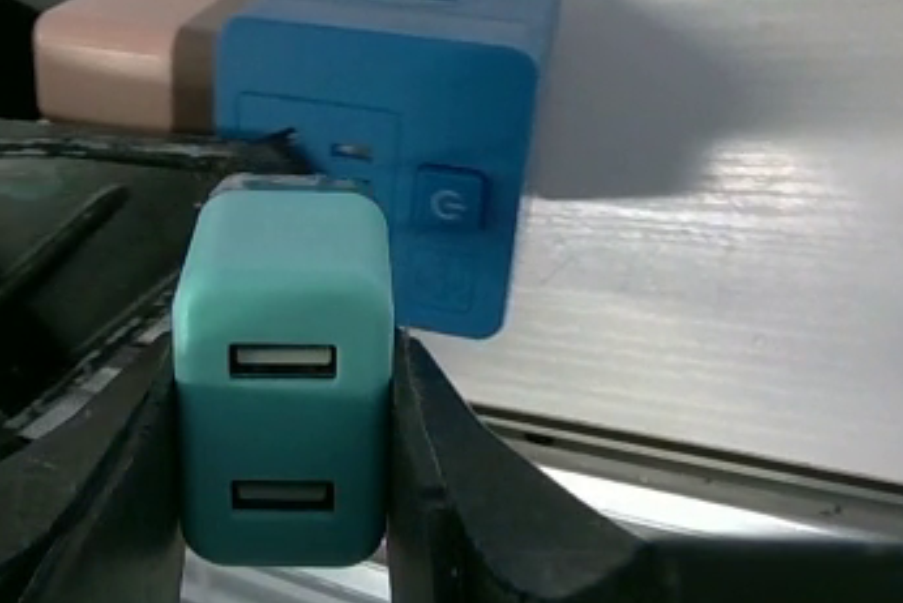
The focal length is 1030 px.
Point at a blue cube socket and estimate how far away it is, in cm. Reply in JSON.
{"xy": [400, 71], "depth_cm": 18.0}
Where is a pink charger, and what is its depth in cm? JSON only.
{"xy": [123, 53], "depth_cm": 20.7}
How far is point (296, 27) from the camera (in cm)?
18.2
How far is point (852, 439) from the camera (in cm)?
22.5
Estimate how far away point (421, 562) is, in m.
0.10
